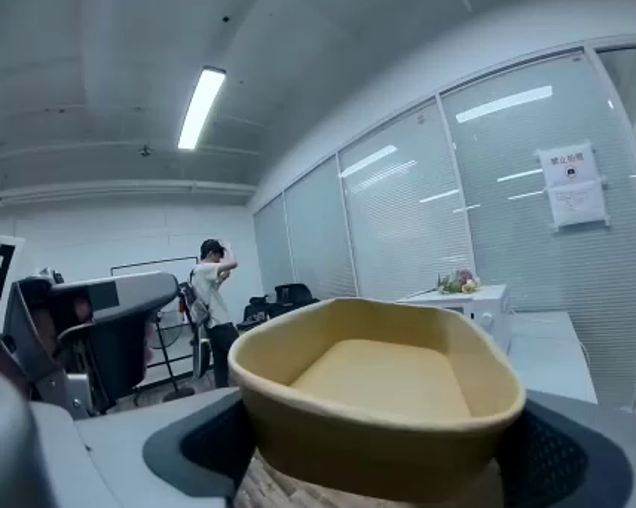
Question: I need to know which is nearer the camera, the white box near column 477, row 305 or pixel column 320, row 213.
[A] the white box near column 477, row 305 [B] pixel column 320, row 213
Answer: [A] the white box near column 477, row 305

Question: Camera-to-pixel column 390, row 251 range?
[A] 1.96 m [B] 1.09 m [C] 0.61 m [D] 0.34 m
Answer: [A] 1.96 m

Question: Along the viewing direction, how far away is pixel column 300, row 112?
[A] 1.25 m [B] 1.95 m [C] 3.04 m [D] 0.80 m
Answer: [C] 3.04 m

